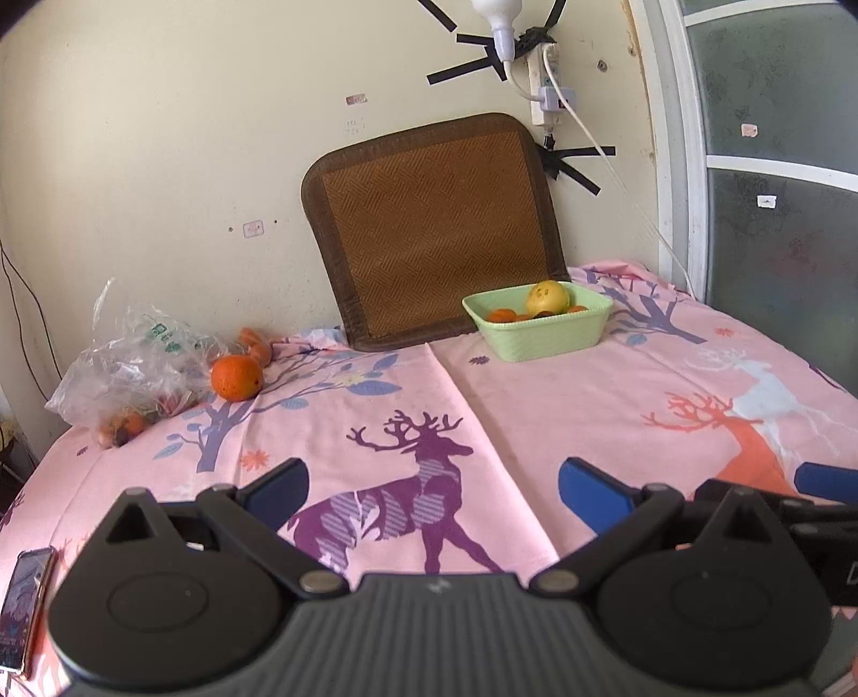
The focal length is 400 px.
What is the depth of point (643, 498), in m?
0.09
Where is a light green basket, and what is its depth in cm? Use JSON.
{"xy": [525, 340], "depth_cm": 45.0}
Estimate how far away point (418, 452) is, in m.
0.34
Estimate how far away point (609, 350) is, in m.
0.46
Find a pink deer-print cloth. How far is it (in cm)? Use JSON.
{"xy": [433, 451], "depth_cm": 33.8}
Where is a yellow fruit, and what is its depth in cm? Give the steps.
Pixel: (546, 296)
Edges: (526, 298), (569, 296)
Size in the image = sqrt((569 - 526)^2 + (298 - 296)^2) = 43 px
Real size ≈ 6.1 cm
Depth = focal length * real size / size in the image = 400 * 6.1 / 43 = 56.7 cm
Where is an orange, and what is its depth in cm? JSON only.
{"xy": [236, 376], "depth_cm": 46.4}
